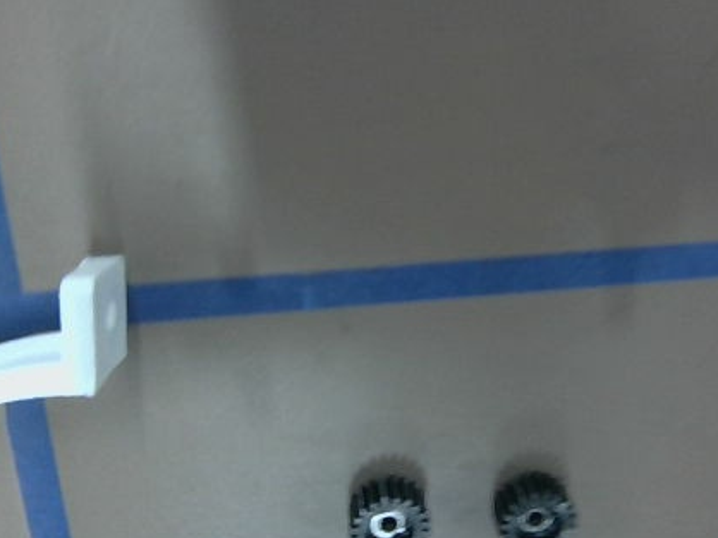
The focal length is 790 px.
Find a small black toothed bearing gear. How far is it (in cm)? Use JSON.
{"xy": [535, 513], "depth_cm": 24.6}
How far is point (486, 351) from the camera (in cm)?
23.0
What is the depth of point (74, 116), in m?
0.199
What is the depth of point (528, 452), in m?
0.241
